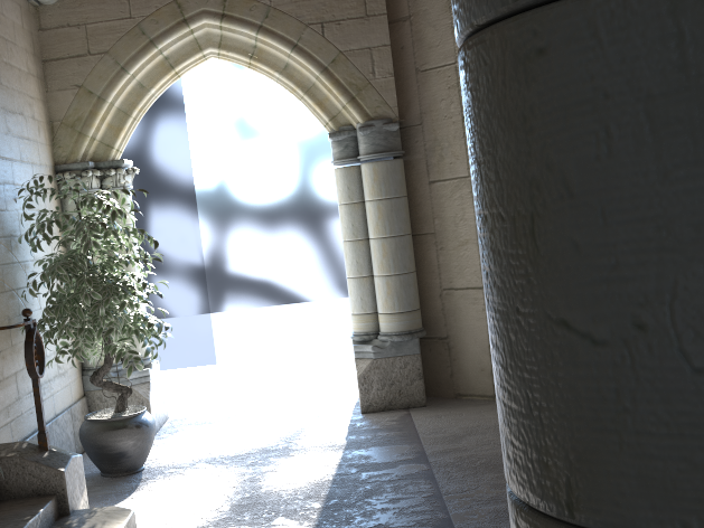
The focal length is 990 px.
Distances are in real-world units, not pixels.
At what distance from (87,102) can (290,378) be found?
283 cm

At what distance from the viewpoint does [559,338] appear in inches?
17.6

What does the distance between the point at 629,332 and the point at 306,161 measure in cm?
753

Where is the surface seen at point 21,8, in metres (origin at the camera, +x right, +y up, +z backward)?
(-1.92, 1.49, -5.65)

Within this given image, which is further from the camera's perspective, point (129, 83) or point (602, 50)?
point (129, 83)

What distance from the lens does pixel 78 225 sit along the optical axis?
16.1ft

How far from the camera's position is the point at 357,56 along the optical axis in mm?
6008

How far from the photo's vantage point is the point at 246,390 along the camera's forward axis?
24.3 ft

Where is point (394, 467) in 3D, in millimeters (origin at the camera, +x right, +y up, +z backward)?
(199, -964, -4735)

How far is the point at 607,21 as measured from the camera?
41 centimetres

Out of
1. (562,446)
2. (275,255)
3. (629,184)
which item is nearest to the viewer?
(629,184)

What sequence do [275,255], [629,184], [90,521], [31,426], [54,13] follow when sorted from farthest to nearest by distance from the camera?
[275,255] > [54,13] > [31,426] > [90,521] > [629,184]

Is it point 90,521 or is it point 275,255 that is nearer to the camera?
point 90,521

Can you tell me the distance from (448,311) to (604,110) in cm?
583

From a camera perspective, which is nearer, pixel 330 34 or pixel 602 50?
pixel 602 50

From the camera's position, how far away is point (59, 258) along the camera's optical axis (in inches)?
204

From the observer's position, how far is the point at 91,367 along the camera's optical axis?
602cm

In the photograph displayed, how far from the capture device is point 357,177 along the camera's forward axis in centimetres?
617

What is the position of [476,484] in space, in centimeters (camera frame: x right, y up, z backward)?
(53, -95, -430)

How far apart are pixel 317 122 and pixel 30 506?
462 cm

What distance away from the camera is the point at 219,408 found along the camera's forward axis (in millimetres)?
6769

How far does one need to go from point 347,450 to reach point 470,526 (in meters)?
1.49

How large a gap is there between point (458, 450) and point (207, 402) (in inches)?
105
